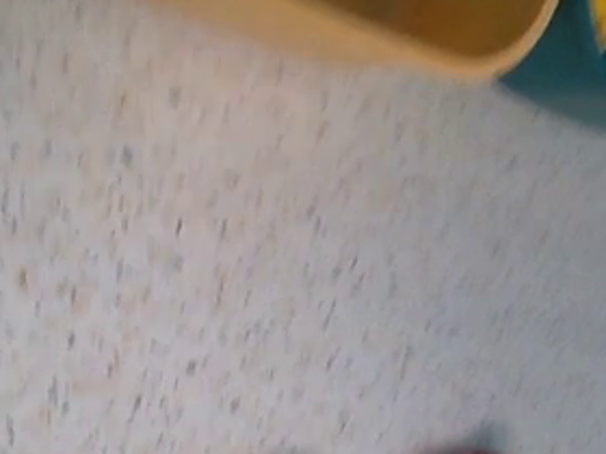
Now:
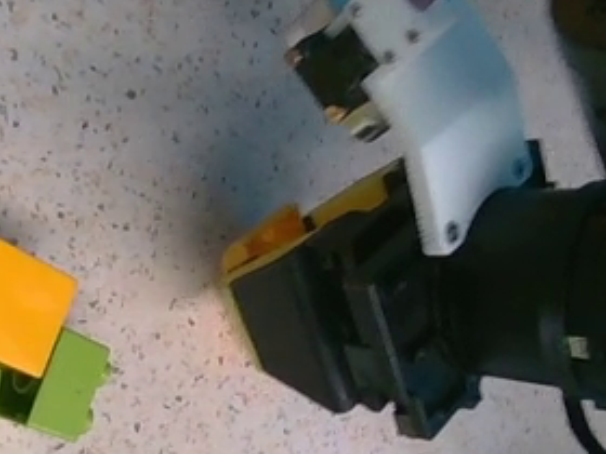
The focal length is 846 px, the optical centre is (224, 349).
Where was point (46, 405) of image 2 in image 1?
out of view
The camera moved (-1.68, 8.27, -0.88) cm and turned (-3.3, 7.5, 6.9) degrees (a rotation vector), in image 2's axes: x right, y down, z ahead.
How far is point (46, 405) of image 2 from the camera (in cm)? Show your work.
In image 1: out of view, so can't triangulate
Depth by eye ≈ 25.0 cm
